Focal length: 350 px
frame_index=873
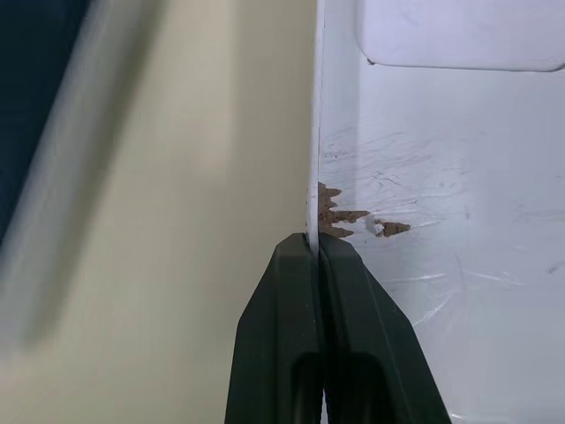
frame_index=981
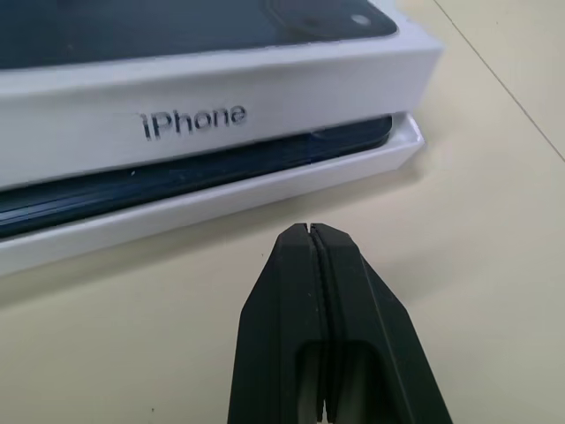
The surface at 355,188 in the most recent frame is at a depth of 15 cm.
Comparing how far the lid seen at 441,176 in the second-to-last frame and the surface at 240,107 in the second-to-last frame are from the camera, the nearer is the lid seen at 441,176 in the second-to-last frame.
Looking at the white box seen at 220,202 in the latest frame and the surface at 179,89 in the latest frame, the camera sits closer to the surface at 179,89 in the latest frame.
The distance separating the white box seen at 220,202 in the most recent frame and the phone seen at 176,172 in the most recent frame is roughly 2 cm.
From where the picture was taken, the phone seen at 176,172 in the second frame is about 11 cm away.
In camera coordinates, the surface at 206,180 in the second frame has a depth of 11 cm.
